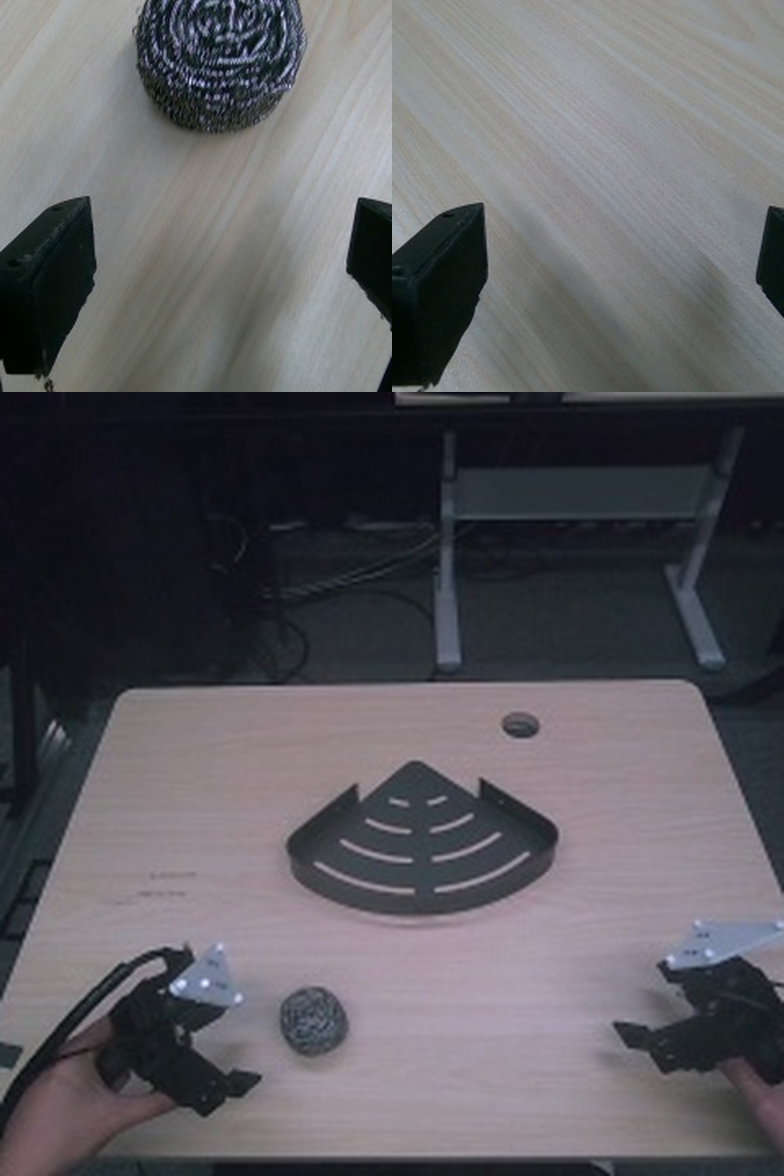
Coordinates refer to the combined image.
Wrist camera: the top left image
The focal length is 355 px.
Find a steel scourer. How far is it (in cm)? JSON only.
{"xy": [221, 62], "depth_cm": 10.9}
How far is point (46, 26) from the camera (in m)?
0.151
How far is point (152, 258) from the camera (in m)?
0.138
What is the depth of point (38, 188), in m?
0.141
